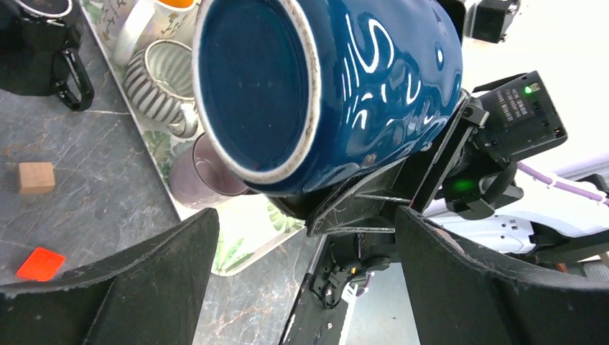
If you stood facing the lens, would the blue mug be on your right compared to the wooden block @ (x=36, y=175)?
no
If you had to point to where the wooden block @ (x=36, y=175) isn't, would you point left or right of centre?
right
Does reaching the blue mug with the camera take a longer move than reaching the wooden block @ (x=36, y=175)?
no
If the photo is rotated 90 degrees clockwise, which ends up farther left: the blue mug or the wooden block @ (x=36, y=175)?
the wooden block
